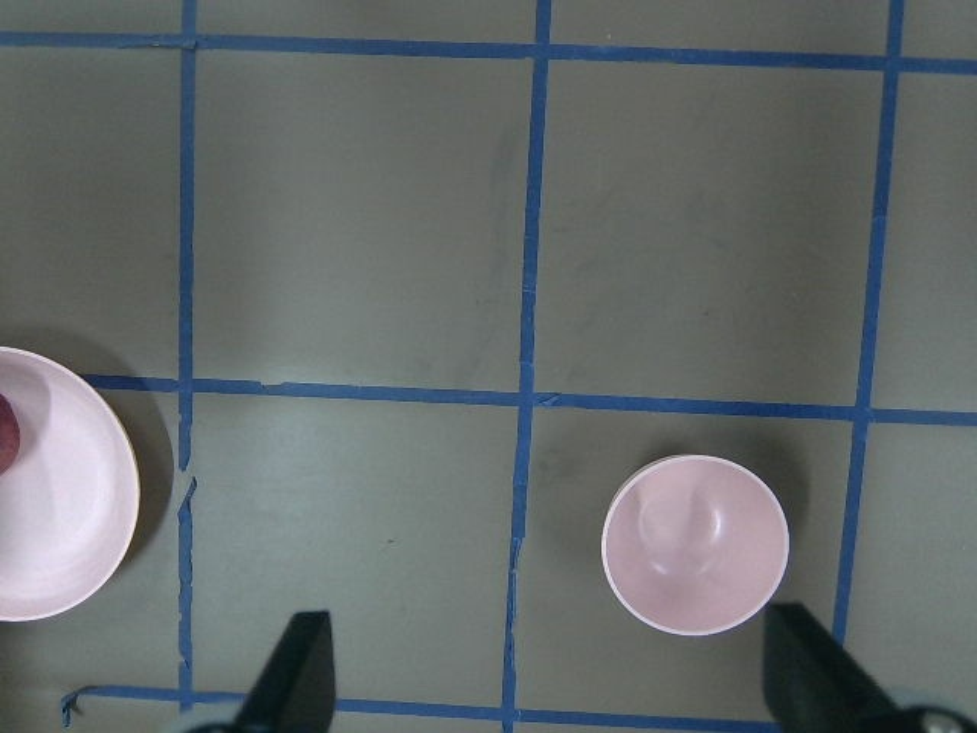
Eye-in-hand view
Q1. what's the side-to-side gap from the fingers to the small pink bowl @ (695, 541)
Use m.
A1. 0.131 m right, approximately.

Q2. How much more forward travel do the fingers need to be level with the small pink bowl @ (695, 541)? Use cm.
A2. Roughly 34.3 cm ahead of the tips.

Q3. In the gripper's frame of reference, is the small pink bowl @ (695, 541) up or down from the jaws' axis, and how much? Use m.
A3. It's 0.103 m down in the gripper's frame.

